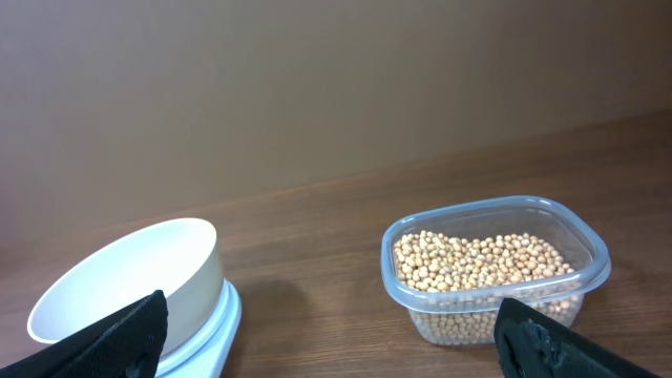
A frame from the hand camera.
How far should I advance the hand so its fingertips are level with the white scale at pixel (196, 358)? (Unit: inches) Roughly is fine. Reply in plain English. Only counting the approach direction, the white scale at pixel (196, 358) is forward of the fingertip plane by 5in.
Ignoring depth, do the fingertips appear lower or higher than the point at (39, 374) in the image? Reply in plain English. The fingertips are higher in the image.
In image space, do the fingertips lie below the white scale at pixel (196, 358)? No.
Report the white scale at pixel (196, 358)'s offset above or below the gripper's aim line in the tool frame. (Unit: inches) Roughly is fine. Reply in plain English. In the end effector's frame, the vertical correction needed to align with the white scale at pixel (196, 358) is 8in down.
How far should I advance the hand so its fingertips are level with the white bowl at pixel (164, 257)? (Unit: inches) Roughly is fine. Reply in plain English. Only counting the approach direction, the white bowl at pixel (164, 257) is forward of the fingertip plane by 10in.
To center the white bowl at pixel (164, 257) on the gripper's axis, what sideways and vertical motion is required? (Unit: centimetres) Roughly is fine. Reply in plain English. In the gripper's frame, pointing the fingers straight at the white bowl at pixel (164, 257) calls for a shift of 20cm to the left and 16cm down.
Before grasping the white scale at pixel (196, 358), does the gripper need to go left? Yes
